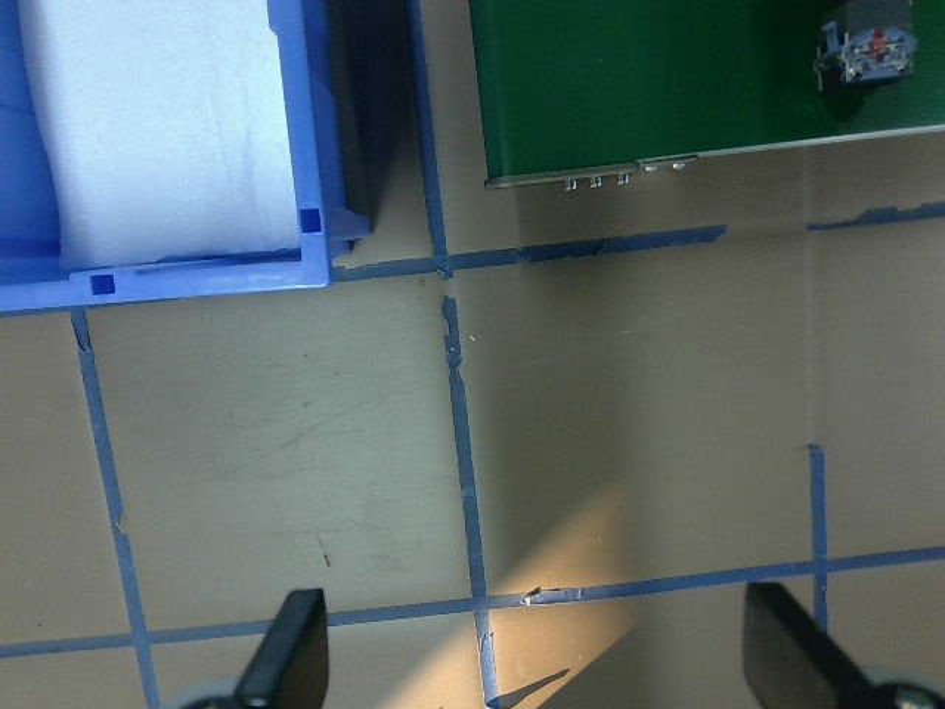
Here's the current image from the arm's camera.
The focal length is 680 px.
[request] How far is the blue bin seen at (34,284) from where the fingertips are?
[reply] 26.9 centimetres
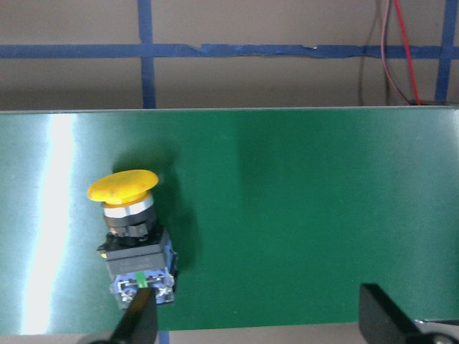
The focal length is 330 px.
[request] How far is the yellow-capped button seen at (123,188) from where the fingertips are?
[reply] 9.1 centimetres
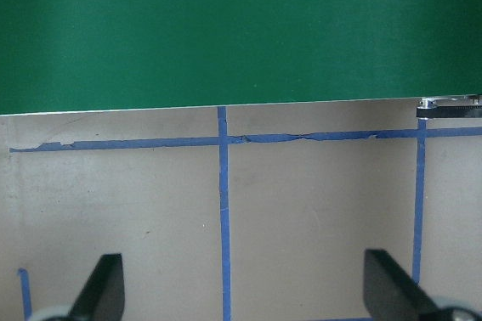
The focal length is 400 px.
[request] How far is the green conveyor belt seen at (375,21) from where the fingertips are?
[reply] 31.2 centimetres
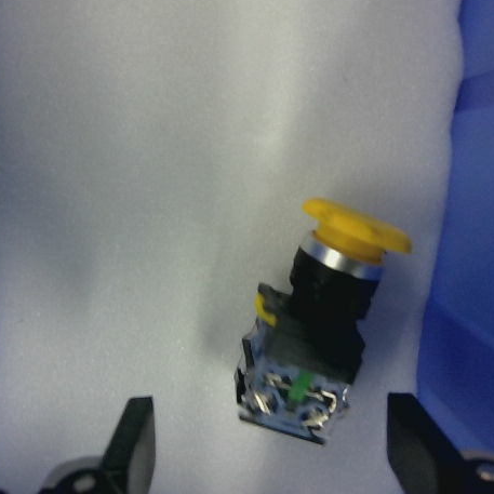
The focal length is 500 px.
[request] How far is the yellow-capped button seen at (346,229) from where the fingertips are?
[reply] 6.4 centimetres
